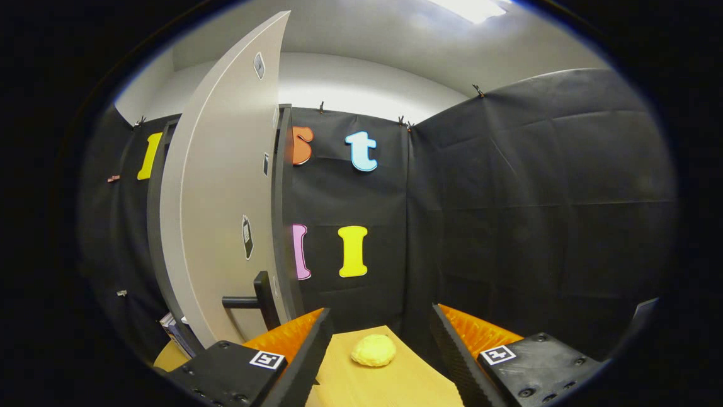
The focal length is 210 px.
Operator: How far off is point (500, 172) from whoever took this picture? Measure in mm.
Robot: It's about 635 millimetres away.
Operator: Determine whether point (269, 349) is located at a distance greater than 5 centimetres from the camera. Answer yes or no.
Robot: Yes.
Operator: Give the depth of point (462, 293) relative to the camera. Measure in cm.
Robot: 76.1 centimetres, roughly.
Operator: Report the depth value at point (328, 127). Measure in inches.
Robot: The depth is 42.2 inches.
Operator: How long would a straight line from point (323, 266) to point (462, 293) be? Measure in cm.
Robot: approx 72.4 centimetres
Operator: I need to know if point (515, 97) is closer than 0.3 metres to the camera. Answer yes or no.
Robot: No.
